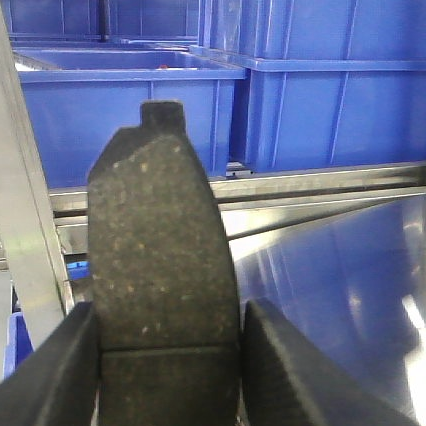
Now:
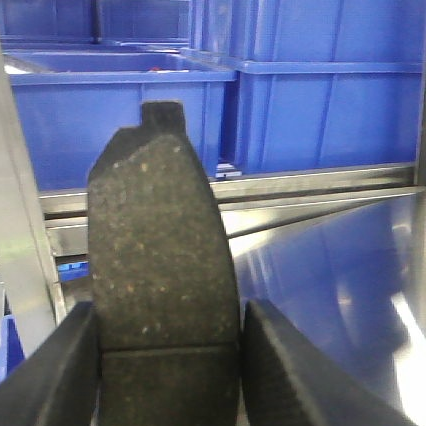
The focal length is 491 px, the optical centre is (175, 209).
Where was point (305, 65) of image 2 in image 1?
[316, 63]
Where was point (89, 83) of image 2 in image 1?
[98, 81]
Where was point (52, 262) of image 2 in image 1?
[62, 260]
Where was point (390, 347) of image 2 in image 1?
[401, 350]
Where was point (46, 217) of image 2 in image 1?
[56, 215]
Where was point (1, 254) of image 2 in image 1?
[11, 252]
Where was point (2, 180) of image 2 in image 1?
[11, 178]
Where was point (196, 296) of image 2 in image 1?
moved
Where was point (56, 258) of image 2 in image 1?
[65, 256]
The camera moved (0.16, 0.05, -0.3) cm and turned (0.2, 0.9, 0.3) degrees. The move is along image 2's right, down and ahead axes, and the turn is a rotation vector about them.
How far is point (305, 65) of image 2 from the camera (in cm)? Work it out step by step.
In image 1: (316, 63)
Lens distortion: small
With the camera's turn undone = (316, 63) rotated by (-0.2, -0.9, -0.3) degrees = (307, 65)
Shift in x = 307 - 305 = 2 px, too small to triangulate
Estimated depth ≈ 70.4 cm
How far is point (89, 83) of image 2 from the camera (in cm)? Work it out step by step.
In image 1: (98, 81)
Lens distortion: small
With the camera's turn undone = (98, 81) rotated by (-0.2, -0.9, -0.3) degrees = (89, 83)
Shift in x = 89 - 89 = 0 px, too small to triangulate
Estimated depth ≈ 67.1 cm
